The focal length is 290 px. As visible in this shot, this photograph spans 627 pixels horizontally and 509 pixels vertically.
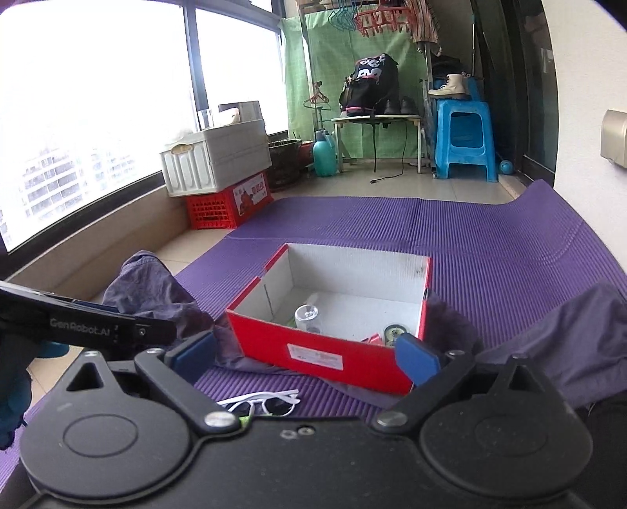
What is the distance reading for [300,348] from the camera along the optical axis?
399 mm

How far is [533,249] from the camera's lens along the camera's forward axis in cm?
65.8

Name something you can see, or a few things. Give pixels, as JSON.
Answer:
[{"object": "clear round jar", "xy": [307, 315]}]

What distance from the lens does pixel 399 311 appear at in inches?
20.92

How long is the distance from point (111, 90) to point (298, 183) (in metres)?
1.09

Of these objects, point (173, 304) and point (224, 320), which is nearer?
point (173, 304)

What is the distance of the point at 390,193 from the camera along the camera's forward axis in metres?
1.25

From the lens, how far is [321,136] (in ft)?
5.16

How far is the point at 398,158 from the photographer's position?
1751 mm

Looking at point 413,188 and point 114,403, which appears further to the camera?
point 413,188

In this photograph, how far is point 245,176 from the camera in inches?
44.65

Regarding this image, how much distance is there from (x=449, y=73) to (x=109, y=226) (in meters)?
1.87

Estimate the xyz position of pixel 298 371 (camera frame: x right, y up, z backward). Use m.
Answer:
(-0.017, -0.167, -0.445)

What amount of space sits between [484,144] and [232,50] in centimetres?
157.2

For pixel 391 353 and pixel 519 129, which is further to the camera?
pixel 519 129

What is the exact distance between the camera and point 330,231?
3.036 feet

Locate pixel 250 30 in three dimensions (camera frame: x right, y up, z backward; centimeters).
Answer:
(-40.6, 165.5, -150.7)

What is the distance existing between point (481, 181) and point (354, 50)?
117.2 centimetres
